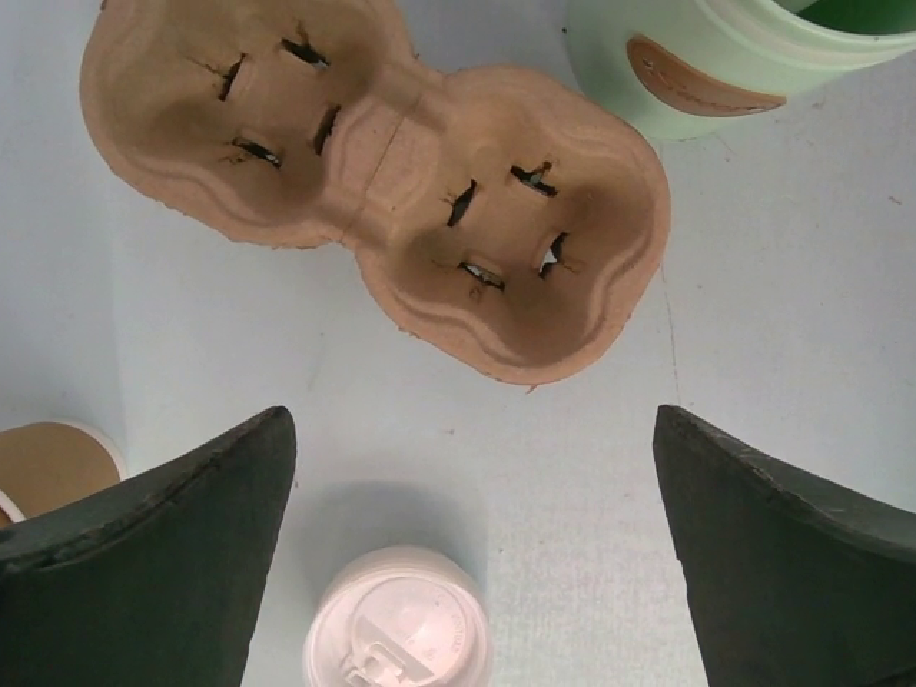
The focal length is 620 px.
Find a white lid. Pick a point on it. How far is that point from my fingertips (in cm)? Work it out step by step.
Where the fingertips would meet: pixel (473, 419), depth ≈ 14.9 cm
White lid: pixel (398, 636), depth ≈ 31.3 cm
Forward = object depth - fingertip depth = 31.3 - 14.9 = 16.4 cm
Right of the fingertips ≈ -4.0 cm
Down from the fingertips ≈ 13.1 cm
Total distance = √(forward² + right² + down²) = √(16.4² + (-4.0)² + 13.1²) = 21.4 cm
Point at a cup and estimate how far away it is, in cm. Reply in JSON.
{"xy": [689, 65], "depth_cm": 19.6}
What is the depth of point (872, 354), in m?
0.320
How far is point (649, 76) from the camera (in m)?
0.221
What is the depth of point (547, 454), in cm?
32.7
